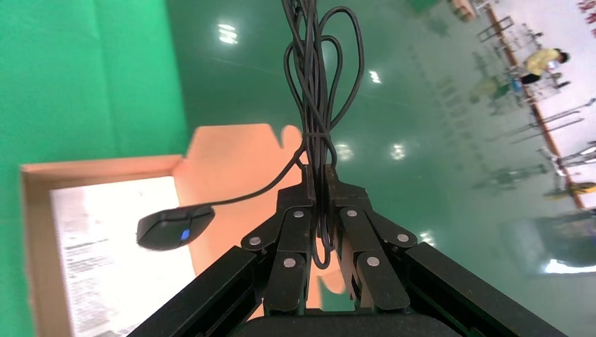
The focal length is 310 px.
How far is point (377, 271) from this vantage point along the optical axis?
84 mm

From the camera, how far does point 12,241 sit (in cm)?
33.2

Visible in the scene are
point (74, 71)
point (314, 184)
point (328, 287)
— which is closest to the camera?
point (314, 184)

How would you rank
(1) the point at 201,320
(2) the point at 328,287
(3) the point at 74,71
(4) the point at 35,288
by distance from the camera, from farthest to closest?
1. (2) the point at 328,287
2. (3) the point at 74,71
3. (4) the point at 35,288
4. (1) the point at 201,320

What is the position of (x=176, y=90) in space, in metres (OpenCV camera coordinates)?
(-0.214, -0.141, 0.530)

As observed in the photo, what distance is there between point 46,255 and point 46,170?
9.8cm

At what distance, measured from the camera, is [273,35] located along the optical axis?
0.77 metres

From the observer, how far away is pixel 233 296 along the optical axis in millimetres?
87

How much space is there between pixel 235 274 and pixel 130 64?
1.705ft

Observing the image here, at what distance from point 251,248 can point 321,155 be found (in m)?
0.06

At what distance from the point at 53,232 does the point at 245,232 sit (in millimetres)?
233

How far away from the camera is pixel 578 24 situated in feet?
11.97

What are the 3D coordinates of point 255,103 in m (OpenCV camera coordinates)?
(-0.094, -0.144, 0.645)

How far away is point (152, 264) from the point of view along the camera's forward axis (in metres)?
0.41

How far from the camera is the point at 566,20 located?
12.206ft

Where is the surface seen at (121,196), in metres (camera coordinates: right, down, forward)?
(-0.243, 0.033, 0.415)

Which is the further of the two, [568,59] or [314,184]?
[568,59]

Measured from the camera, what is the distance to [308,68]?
0.456 ft

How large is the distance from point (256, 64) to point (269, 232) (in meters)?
0.64

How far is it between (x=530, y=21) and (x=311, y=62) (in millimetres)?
5232

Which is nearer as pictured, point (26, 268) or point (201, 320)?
point (201, 320)

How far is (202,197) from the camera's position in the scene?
434 millimetres

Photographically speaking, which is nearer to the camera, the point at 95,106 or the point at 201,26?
the point at 95,106
